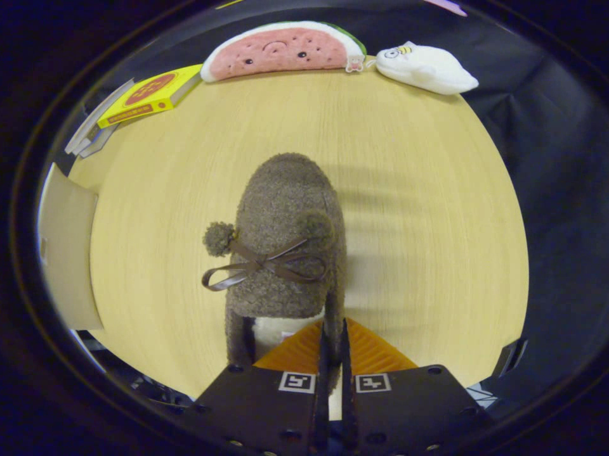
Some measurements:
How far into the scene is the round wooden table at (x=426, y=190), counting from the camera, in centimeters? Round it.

22 cm.

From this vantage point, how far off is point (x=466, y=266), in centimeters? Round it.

19 cm.

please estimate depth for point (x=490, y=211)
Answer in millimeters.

206 mm.

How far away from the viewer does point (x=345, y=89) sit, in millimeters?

271 mm.

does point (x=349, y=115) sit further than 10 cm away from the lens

Yes.

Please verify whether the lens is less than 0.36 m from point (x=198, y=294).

Yes.

